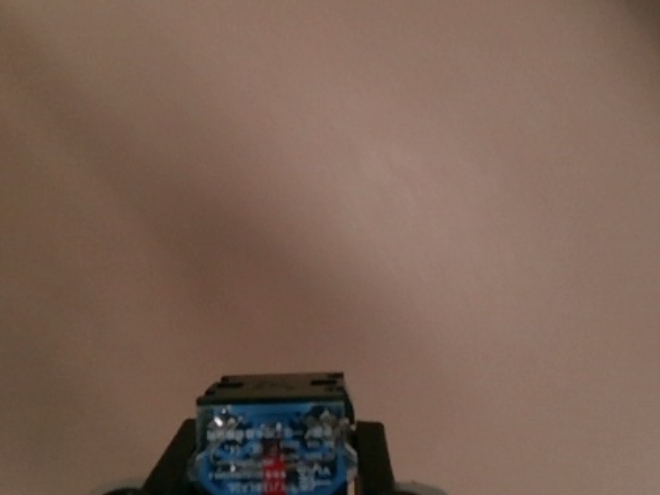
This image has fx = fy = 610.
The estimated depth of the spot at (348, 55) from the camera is 18 inches.
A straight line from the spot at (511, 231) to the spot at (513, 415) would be 6 inches long.
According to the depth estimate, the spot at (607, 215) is 18 inches from the camera.
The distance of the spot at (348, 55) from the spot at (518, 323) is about 10 inches.
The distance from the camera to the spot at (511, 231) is 18 inches.
